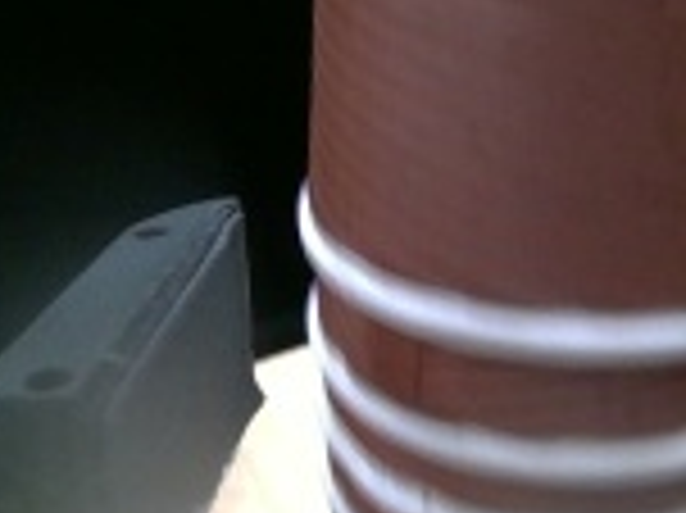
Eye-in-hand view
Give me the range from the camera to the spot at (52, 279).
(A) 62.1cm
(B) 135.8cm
B
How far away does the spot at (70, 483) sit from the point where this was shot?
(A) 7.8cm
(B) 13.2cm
A
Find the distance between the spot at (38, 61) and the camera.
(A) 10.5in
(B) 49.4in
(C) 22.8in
B
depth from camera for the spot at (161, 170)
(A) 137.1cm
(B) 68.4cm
A
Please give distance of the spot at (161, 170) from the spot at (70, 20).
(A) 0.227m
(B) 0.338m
A
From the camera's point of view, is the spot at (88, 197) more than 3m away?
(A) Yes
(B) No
B
